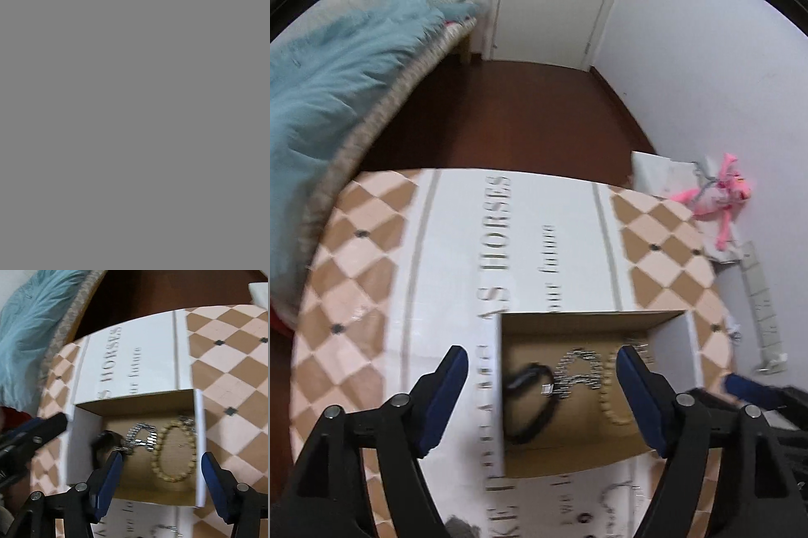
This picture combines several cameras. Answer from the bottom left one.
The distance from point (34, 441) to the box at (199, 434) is 14.3 centimeters.
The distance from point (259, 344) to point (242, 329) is 4.3 centimeters.
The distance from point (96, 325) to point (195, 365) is 118.8 centimeters.
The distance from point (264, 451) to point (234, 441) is 4.6 centimeters.
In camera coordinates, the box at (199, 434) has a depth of 14.2 centimeters.
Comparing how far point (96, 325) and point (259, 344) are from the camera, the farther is point (96, 325).
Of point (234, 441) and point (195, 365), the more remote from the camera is point (195, 365).
